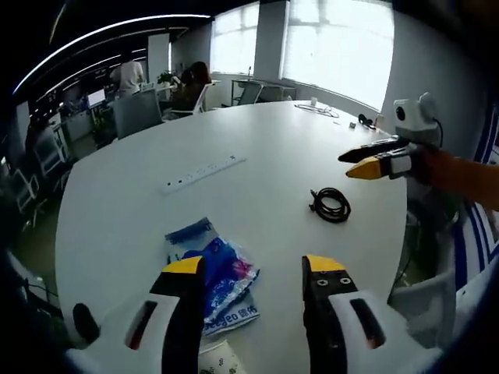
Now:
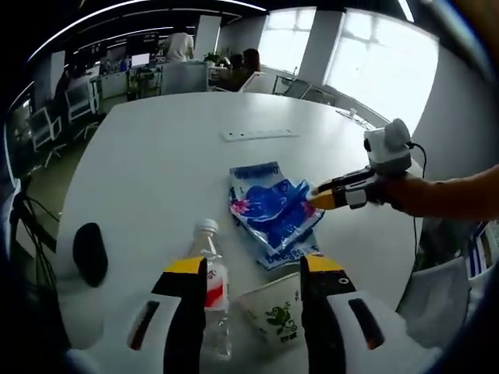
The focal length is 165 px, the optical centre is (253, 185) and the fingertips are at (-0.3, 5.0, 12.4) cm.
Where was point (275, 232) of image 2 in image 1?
[207, 301]
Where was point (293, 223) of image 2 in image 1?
[224, 289]
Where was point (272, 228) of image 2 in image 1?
[204, 296]
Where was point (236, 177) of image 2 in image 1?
[171, 243]
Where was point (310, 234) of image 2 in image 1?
[247, 294]
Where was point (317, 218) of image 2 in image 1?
[252, 278]
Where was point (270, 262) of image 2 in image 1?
[206, 328]
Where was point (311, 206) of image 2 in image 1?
[245, 264]
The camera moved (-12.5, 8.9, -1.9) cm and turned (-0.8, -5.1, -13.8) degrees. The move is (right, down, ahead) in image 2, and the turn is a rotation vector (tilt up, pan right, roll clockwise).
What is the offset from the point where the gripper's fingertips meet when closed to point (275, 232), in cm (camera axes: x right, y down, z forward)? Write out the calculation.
Same point in image 1: (207, 301)
Lens distortion: too large to triangulate
Depth by eye: about 22.6 cm
Right of the camera: about 3.1 cm
Down from the camera: about 6.6 cm
Offset = (right, down, depth) - fingertips = (3.1, 6.6, 22.6) - (-0.3, 5.0, 12.4) = (3.4, 1.6, 10.2) cm
If I closed now, would that point be between the fingertips? no
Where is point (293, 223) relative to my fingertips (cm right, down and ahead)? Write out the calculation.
Same point in image 1: (224, 289)
Lens distortion: too large to triangulate
Depth by eye: about 24.2 cm
Right of the camera: about 6.1 cm
Down from the camera: about 5.7 cm
Offset = (right, down, depth) - fingertips = (6.1, 5.7, 24.2) - (-0.3, 5.0, 12.4) = (6.4, 0.7, 11.8) cm
If I closed now, would that point be between the fingertips? no
